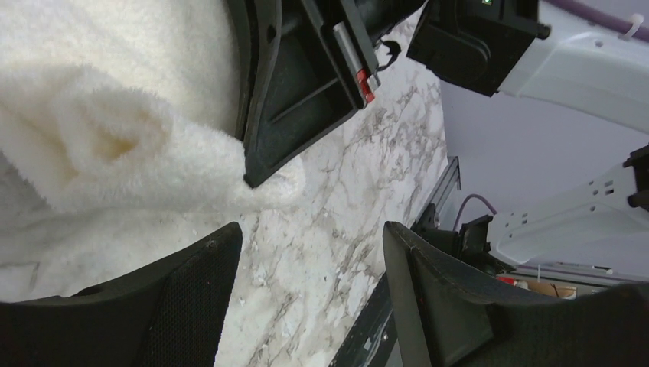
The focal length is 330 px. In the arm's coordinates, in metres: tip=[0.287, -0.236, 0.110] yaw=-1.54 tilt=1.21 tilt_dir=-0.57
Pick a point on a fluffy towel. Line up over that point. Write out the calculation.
Fluffy towel: pixel (120, 70)
Going straight down, the gripper lands at: (179, 218)
Gap right in the picture ≈ -0.037 m
Gap up in the picture ≈ 0.079 m
Picture right, in the arm's axes = (cos(yaw), sin(yaw)) = (cos(-1.54), sin(-1.54)) = (0.031, -1.000)
Picture up, in the arm's axes = (-sin(yaw), cos(yaw)) = (1.000, 0.031)
Move = gap right · picture right + gap up · picture up = -0.037 · (0.031, -1.000) + 0.079 · (1.000, 0.031) = (0.078, 0.039) m
Target = tip + move = (0.287, -0.236) + (0.078, 0.039) = (0.365, -0.197) m
Distance to move = √(0.078² + 0.039²) = 0.087 m
Lined up already (within 0.02 m)? 0.087 ≥ 0.02, so no
